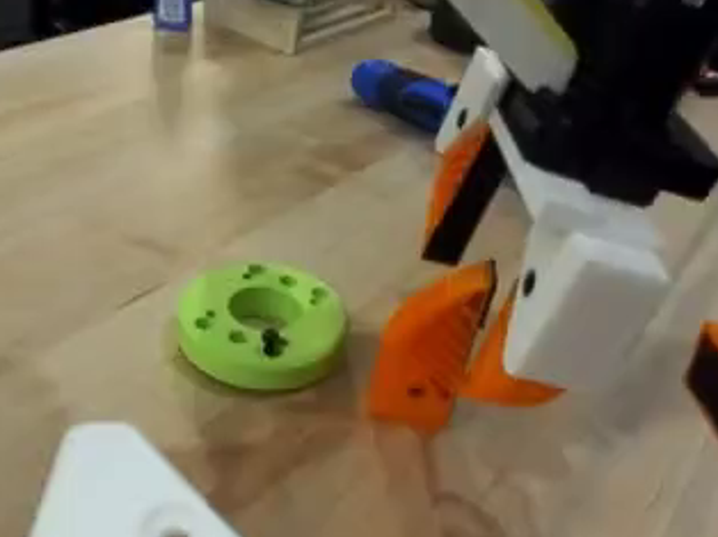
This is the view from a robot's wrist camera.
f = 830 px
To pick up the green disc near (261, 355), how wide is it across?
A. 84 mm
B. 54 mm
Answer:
A
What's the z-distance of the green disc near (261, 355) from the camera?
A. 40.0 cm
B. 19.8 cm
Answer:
A
